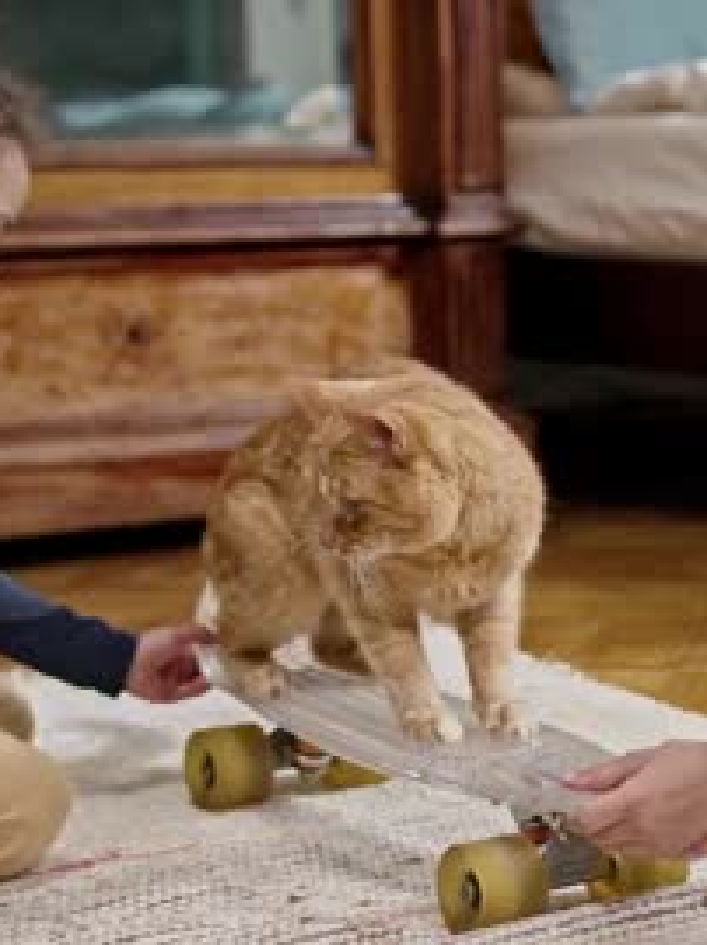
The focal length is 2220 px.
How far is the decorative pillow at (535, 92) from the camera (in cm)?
264.5
